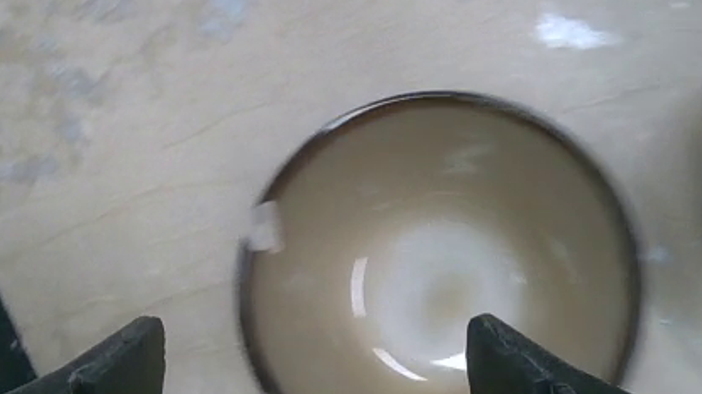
Is the beige bowl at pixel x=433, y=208 located at the right of the gripper, in this picture? Reply YES or NO.
Answer: YES
How much reach is still needed along the approach axis to get level with the beige bowl? Roughly is fine.
Answer: 75mm
